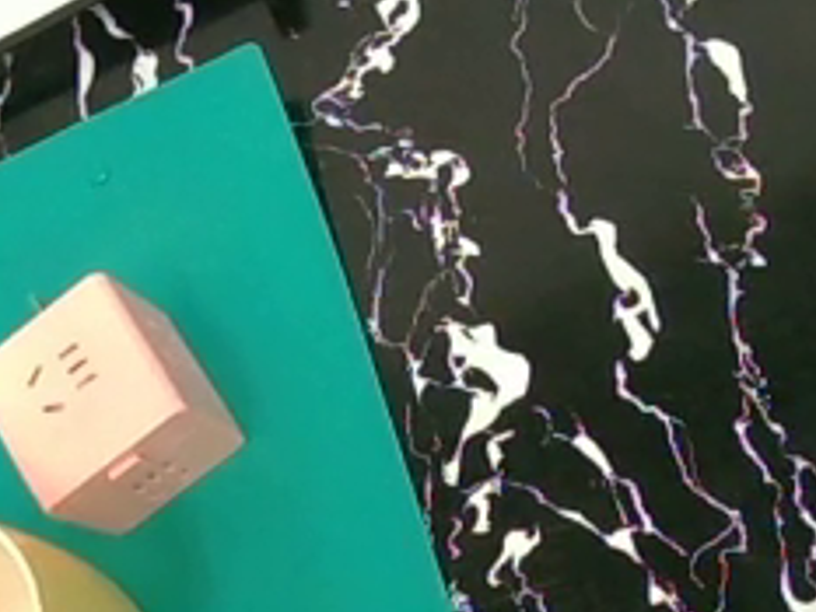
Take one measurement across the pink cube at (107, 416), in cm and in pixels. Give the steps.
Physical size ~ 7.6 cm
Endpoints: (35, 318), (167, 499)
Size in pixels = sqrt((167 - 35)**2 + (499 - 318)**2) = 224 px
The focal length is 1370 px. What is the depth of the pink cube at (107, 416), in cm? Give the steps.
Distance from the camera = focal length * physical size / size in pixels = 1370 * 7.6 / 224 = 46.5 cm
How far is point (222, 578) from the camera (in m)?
0.48
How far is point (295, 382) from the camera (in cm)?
48.4
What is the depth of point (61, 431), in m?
0.44
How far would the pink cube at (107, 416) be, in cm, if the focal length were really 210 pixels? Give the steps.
Distance from the camera = focal length * physical size / size in pixels = 210 * 7.6 / 224 = 7.1 cm
